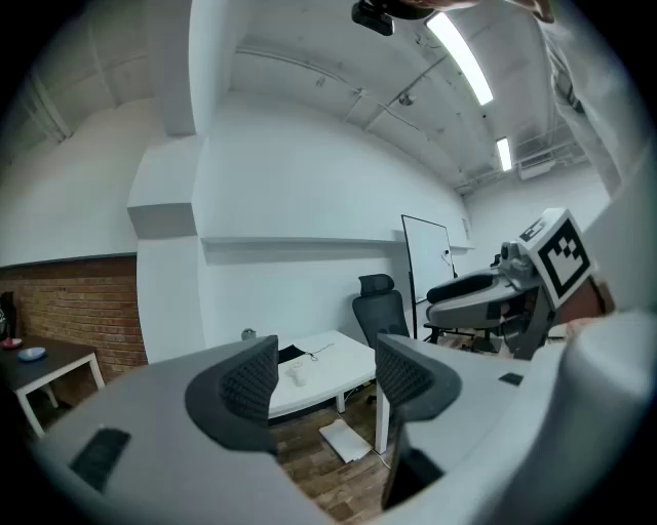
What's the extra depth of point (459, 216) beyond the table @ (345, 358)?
Approx. 81.4 inches.

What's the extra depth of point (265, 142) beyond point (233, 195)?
Approx. 6.1 inches.

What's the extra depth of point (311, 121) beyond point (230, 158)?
Approx. 15.8 inches.

